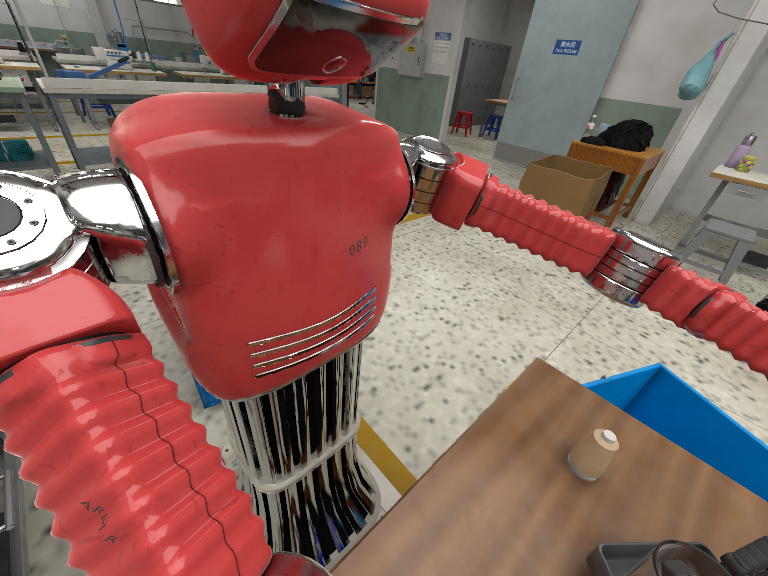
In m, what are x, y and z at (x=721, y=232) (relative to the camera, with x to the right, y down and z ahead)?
(2.479, -0.408, 2.388)

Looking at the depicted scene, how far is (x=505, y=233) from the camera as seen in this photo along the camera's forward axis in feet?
1.691

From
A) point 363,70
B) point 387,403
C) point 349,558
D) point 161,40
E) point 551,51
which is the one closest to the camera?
point 363,70

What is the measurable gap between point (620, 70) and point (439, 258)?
3.884 metres

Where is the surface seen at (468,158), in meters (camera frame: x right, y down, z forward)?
(0.138, -0.211, 0.529)

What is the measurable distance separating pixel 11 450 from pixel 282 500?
2.027 ft

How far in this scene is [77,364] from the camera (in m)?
0.216

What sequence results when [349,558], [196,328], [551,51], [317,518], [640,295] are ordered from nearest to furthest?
[196,328], [349,558], [640,295], [317,518], [551,51]

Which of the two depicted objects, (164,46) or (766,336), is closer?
(766,336)

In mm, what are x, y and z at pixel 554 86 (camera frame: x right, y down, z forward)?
(2425, -2866, 4623)

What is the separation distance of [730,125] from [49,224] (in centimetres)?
556.5

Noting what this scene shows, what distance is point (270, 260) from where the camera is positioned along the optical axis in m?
0.351

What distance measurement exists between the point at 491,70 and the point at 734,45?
638.1 centimetres

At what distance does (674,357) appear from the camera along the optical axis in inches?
74.15

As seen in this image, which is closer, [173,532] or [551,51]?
[173,532]

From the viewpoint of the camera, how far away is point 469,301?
84.32 inches

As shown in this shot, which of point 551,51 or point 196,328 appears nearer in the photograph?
point 196,328

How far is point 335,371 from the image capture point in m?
0.560

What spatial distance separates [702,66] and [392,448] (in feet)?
13.320

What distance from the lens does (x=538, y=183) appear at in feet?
9.613

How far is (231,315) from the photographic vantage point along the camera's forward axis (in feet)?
1.184

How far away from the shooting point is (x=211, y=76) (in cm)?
530.4

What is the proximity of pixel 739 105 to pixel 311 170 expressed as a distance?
5360 millimetres
